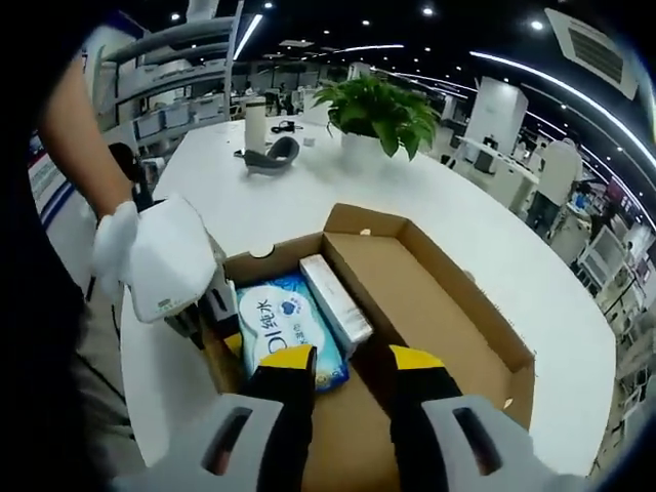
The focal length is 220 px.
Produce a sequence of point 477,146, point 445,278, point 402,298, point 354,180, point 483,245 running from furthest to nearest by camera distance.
point 477,146, point 354,180, point 483,245, point 445,278, point 402,298

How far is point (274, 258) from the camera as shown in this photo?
0.237m

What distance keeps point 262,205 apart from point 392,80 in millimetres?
6381

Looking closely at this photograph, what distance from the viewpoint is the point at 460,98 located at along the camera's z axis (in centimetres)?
401.1

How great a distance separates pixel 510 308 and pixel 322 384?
0.381m

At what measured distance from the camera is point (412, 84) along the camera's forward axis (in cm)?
444.9

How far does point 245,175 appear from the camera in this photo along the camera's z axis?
0.538 meters

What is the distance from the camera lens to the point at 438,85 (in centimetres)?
420.6

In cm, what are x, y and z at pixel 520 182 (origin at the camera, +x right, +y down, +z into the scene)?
(226.6, -87.6, 201.5)

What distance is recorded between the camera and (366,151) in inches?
22.41

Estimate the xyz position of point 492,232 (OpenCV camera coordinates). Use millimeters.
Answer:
(434, -54, 529)

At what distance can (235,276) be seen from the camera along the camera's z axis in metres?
0.217

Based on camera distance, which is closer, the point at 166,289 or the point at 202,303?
the point at 166,289

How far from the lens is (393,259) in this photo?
28.3 cm

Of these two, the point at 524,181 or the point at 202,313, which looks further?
the point at 524,181

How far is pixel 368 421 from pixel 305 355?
168 millimetres

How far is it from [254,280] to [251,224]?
188mm

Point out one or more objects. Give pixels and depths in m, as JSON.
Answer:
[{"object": "open shoe box", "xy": [451, 308], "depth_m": 0.255}, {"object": "potted plant", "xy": [374, 108], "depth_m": 0.473}]
